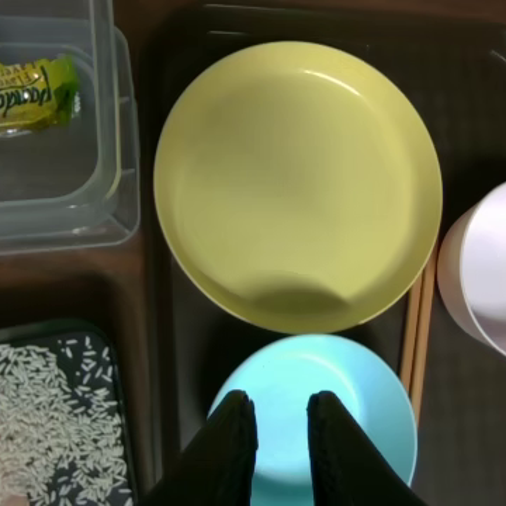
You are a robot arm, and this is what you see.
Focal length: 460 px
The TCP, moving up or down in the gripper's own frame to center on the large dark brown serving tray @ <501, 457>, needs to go 19.5 cm down.
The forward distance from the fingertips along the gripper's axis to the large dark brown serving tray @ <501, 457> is 15.1 cm.
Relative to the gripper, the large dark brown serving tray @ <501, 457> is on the right.
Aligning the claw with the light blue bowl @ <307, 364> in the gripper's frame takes 1.9 cm right and 11.8 cm down.
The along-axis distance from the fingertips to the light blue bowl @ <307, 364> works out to 15.8 cm.
